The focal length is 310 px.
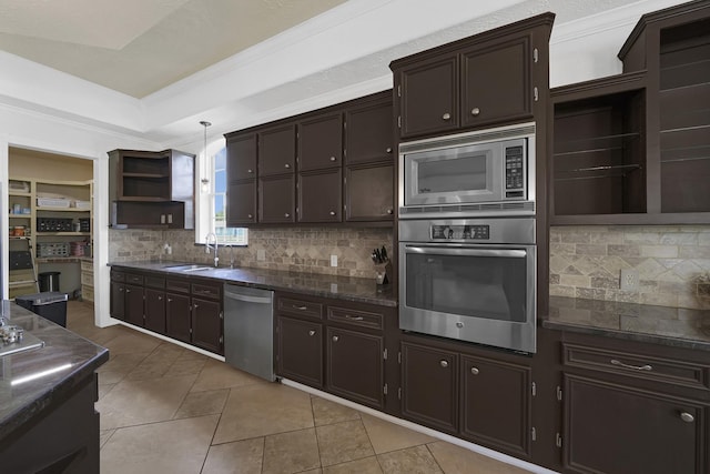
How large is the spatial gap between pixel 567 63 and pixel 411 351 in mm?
2282

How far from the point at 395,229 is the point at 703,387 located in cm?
164

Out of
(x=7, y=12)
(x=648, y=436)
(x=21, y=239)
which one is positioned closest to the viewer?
(x=648, y=436)

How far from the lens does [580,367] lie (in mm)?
1596

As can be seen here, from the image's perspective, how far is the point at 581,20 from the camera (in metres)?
2.07

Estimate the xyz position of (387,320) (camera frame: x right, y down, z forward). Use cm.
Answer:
(23, 58, 217)

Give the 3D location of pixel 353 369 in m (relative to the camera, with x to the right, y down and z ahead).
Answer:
(-0.01, 0.98, 2.31)

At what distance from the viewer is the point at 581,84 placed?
1.88 metres

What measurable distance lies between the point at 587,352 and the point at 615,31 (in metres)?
2.05

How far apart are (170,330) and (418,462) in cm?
313

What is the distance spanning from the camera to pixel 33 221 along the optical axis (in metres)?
5.71

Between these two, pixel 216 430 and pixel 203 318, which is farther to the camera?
pixel 203 318

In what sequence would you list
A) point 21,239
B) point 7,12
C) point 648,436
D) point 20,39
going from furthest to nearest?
point 21,239, point 20,39, point 7,12, point 648,436

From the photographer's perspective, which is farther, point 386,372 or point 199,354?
point 199,354

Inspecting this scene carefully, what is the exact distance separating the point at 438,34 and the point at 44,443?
2843 millimetres

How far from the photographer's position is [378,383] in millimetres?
2203

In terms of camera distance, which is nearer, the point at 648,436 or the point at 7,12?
the point at 648,436

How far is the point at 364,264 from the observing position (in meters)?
3.02

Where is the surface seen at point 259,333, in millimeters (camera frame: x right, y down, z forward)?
(-864, 869, 2795)

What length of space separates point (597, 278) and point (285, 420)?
2.38 meters

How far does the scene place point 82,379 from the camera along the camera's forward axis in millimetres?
1001

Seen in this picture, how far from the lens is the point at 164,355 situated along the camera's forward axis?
346 centimetres

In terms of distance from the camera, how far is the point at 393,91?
2246 mm
